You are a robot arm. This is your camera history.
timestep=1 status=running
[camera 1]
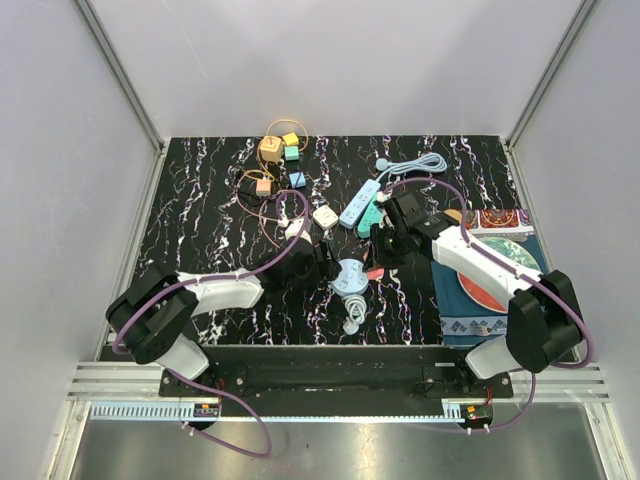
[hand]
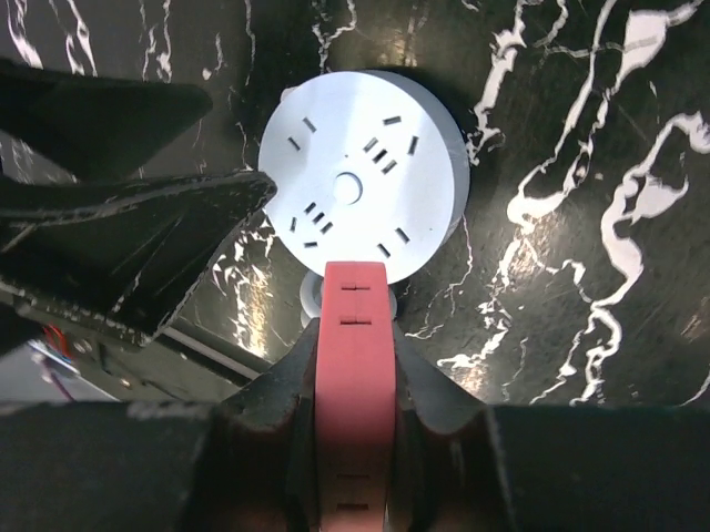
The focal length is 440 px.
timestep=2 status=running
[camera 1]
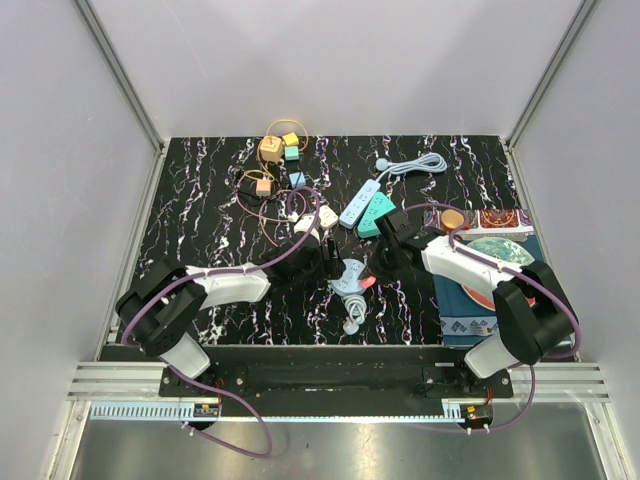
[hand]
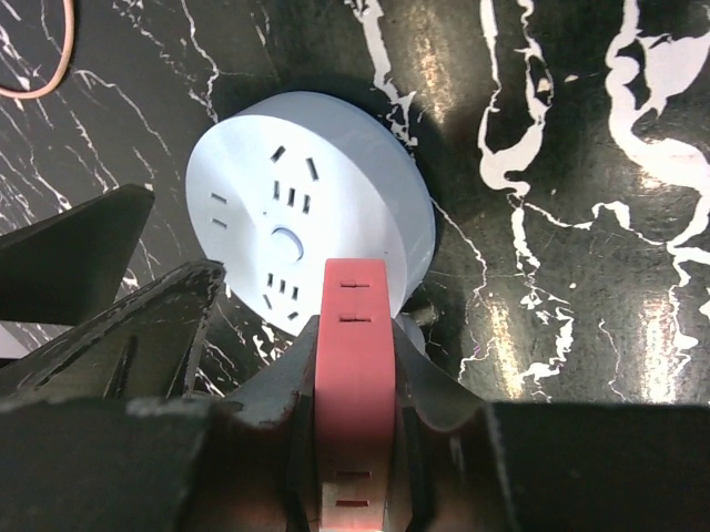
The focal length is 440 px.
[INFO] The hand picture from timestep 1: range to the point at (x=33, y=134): 19.3 cm
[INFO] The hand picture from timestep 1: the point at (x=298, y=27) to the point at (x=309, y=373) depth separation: 11.5 cm
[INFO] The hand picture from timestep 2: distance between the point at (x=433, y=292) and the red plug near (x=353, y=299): 9.6 cm
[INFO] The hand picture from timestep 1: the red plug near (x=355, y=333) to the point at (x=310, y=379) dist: 1.4 cm
